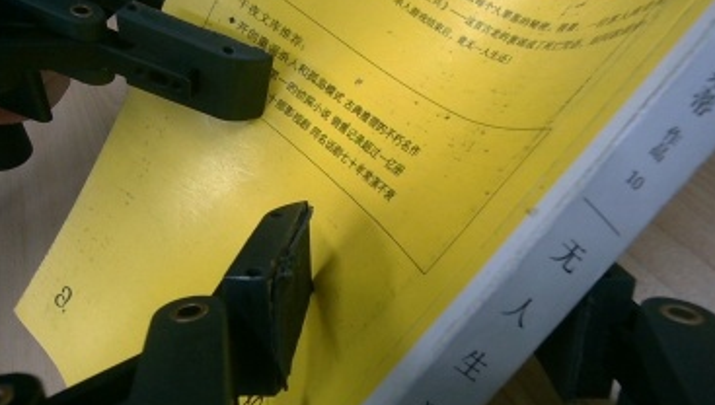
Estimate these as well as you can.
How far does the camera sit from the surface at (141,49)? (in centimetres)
Roughly 11.5 cm.
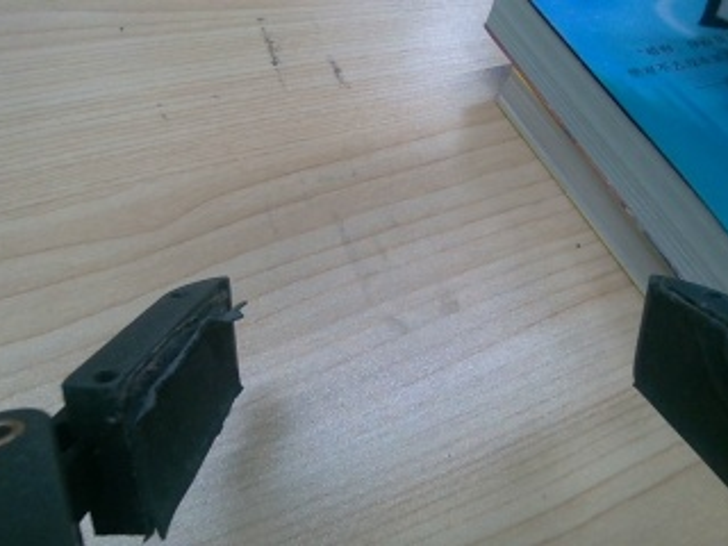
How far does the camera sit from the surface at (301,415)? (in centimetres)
Roughly 12.4 cm.
